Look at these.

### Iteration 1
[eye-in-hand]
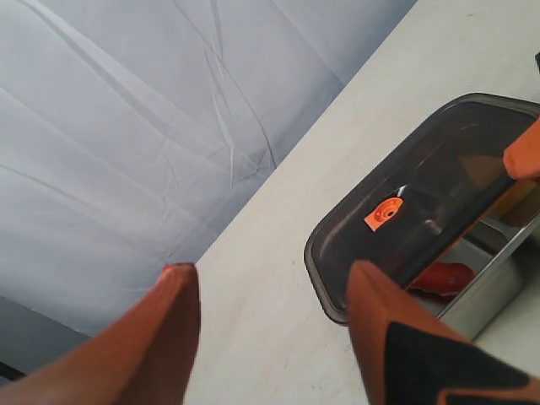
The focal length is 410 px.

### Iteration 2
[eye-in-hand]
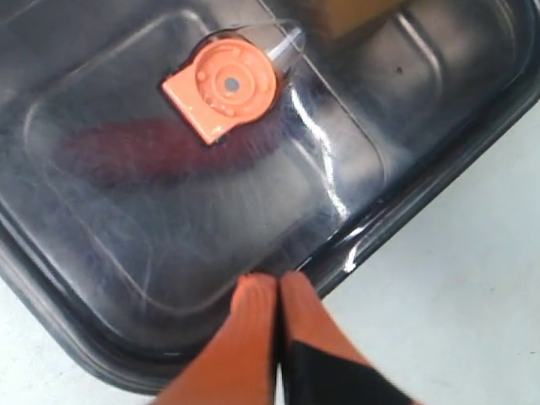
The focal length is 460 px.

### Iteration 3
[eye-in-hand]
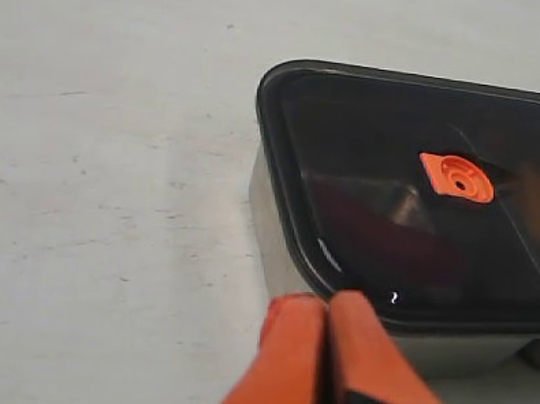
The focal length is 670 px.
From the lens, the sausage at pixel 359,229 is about 26 centimetres away.
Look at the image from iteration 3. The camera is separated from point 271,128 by 29 centimetres.
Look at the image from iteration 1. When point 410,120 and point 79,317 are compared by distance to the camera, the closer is point 410,120.
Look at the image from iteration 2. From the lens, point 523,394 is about 24 centimetres away.
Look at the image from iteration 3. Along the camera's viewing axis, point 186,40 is 43 centimetres out.
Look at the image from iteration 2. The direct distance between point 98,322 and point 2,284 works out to 8 centimetres.
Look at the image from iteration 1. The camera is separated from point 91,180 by 69 centimetres.
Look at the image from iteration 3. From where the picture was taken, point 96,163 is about 34 centimetres away.
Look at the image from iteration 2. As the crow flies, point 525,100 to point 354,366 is 16 centimetres.
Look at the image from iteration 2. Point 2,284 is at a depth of 21 centimetres.
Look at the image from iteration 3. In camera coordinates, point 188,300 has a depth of 30 centimetres.
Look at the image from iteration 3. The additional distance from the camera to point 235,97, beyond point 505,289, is 14 centimetres.
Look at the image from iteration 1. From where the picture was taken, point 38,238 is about 68 centimetres away.
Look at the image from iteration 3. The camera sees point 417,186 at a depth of 29 centimetres.
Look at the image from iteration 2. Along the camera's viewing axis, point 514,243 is 25 centimetres out.
